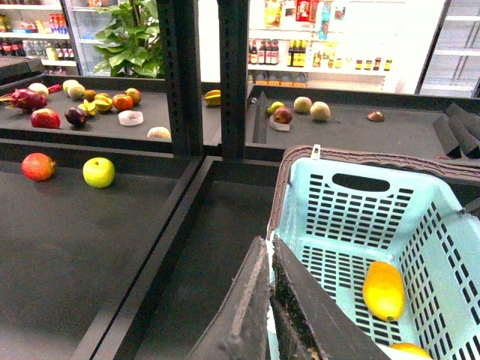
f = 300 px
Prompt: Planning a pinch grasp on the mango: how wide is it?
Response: 2.6 inches.

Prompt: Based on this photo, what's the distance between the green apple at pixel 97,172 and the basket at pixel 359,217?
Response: 26.5 inches.

